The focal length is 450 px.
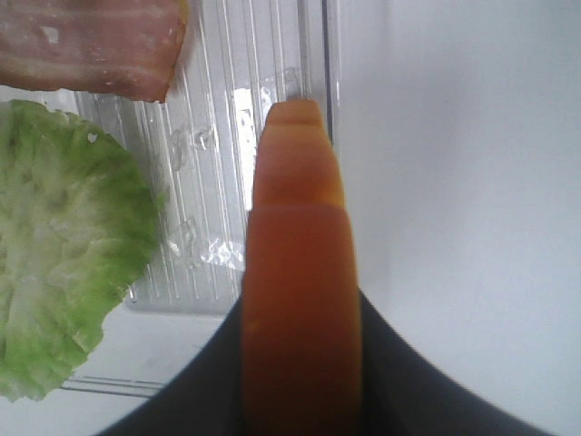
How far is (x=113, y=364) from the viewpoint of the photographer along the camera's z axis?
0.256 metres

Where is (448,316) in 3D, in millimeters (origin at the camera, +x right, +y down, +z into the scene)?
(71, 52, 206)

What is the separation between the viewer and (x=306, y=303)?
7.4 cm

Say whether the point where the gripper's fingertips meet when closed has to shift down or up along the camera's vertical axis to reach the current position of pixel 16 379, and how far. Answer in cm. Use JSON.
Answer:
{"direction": "down", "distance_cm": 3.3}

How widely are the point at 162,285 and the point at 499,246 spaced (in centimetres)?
16.1

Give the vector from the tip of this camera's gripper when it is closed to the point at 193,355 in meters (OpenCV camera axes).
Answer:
(-0.052, 0.051, 0.123)

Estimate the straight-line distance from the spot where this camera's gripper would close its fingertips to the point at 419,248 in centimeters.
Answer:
9.6

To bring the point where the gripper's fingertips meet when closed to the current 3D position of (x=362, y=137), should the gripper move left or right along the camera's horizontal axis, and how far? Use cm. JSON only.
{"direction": "right", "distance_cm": 3.0}

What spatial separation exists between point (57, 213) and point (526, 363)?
218mm

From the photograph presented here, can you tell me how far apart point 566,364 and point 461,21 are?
6.04 inches

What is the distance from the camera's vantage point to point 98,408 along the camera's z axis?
269 mm

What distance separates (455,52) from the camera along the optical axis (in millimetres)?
171

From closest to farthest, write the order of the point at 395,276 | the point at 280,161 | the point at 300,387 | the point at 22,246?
the point at 300,387 < the point at 280,161 < the point at 22,246 < the point at 395,276

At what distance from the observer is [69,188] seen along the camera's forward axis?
203mm

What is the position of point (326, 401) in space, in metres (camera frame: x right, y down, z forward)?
(0.006, 0.031, 0.071)

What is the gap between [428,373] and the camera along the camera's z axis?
7.6 centimetres

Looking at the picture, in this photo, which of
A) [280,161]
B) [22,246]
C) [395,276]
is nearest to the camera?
[280,161]

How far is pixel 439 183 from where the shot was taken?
0.187 meters

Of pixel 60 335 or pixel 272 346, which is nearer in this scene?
pixel 272 346

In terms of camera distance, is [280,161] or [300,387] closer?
[300,387]

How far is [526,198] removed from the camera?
0.182 meters

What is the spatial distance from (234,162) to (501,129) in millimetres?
110

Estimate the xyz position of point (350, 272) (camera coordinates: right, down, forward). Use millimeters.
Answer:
(10, 12, 79)

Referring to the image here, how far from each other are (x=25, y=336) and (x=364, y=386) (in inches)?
5.90

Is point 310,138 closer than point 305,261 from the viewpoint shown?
No

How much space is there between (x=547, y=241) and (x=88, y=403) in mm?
260

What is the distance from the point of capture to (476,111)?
176mm
